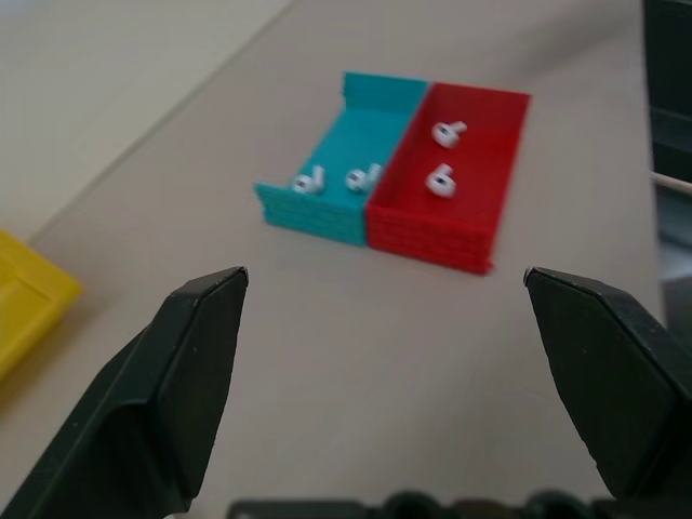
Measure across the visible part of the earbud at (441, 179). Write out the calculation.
True size ≈ 1.9 cm
Endpoints: (433, 171), (453, 192)
Apparent size = sqrt((453 - 433)^2 + (192 - 171)^2) = 29 px
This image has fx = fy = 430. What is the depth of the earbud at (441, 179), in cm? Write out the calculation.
Depth = focal length * true size / apparent size = 430 * 1.9 / 29 = 28.2 cm
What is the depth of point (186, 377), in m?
0.066
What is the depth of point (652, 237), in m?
0.254
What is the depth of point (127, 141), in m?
0.355
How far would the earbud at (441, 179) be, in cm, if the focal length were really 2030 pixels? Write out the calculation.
Depth = focal length * true size / apparent size = 2030 * 1.9 / 29 = 133.0 cm
